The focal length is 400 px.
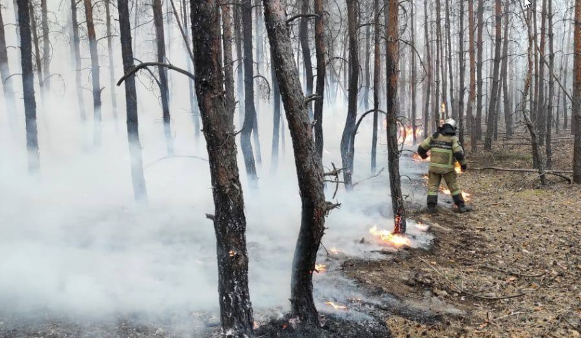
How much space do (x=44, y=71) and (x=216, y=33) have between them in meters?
21.7

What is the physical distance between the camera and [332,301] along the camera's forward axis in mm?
4953

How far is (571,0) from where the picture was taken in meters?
34.1

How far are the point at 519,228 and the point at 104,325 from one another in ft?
23.5

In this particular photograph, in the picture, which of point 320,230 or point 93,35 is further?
point 93,35

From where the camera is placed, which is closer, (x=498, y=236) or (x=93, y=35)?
(x=498, y=236)

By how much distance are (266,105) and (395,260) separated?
1158 inches

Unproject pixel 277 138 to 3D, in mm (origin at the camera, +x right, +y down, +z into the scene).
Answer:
(-529, -1220, 15898)

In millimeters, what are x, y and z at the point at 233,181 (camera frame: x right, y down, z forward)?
(-517, 118, 3633)

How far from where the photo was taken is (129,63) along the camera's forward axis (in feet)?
31.0

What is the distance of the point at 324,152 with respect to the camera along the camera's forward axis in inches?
968

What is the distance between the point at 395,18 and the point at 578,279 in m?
4.96

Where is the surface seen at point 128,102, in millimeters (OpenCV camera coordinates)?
(-3926, -1610, 9734)

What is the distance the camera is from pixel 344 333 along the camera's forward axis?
13.6 ft

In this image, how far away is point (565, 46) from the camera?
53.1 meters

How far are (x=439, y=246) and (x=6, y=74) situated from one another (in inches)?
633

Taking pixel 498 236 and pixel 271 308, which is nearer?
pixel 271 308

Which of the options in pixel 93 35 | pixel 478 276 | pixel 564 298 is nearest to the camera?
pixel 564 298

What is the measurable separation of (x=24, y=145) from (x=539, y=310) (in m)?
17.7

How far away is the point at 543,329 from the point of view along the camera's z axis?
418cm

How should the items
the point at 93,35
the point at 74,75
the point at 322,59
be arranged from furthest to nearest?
the point at 74,75, the point at 93,35, the point at 322,59

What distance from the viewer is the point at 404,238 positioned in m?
7.45

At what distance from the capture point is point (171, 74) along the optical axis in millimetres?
36281
